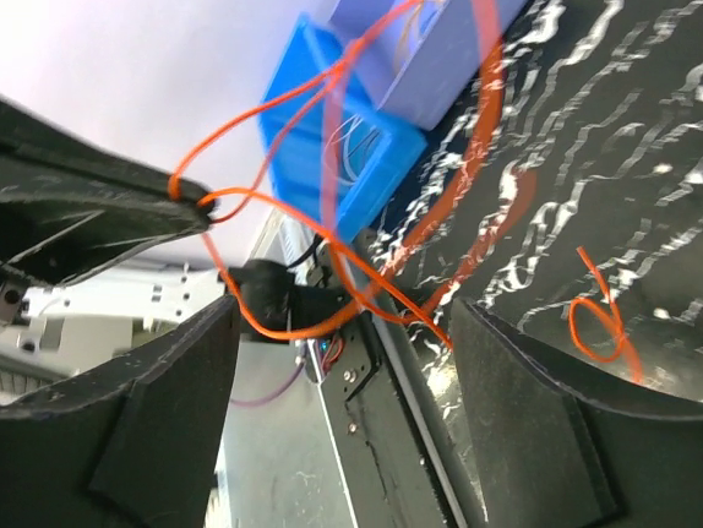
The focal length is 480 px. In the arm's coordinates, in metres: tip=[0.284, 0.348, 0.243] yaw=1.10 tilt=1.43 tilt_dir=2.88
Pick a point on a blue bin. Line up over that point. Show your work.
Blue bin: at (382, 146)
Where the gripper would land: (689, 371)
Offset right in the picture: about -0.186 m
Offset up in the picture: about 0.242 m
Picture right, in the arm's axes = (cos(yaw), sin(yaw)) = (cos(1.10), sin(1.10)) = (0.454, 0.891)
Picture up, in the arm's axes = (-sin(yaw), cos(yaw)) = (-0.891, 0.454)
Move = offset right * picture right + offset up * picture up = -0.186 * (0.454, 0.891) + 0.242 * (-0.891, 0.454) = (-0.300, -0.056) m
Target = tip + move = (0.284, 0.348) + (-0.300, -0.056) = (-0.016, 0.292) m
Distance to move = sqrt((-0.300)^2 + (-0.056)^2) = 0.305 m
Lined up before moving (within 0.02 m)? 0.305 >= 0.02, so no
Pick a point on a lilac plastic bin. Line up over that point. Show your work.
Lilac plastic bin: at (417, 91)
Where the gripper would land: (689, 371)
Offset right in the picture: about -0.136 m
Offset up in the picture: about 0.279 m
Picture right, in the arm's axes = (cos(yaw), sin(yaw)) = (cos(1.10), sin(1.10)) = (0.454, 0.891)
Picture up, in the arm's axes = (-sin(yaw), cos(yaw)) = (-0.891, 0.454)
Move = offset right * picture right + offset up * picture up = -0.136 * (0.454, 0.891) + 0.279 * (-0.891, 0.454) = (-0.310, 0.005) m
Target = tip + move = (0.284, 0.348) + (-0.310, 0.005) = (-0.026, 0.353) m
Distance to move = sqrt((-0.310)^2 + 0.005^2) = 0.310 m
Lined up before moving (within 0.02 m)? 0.310 >= 0.02, so no
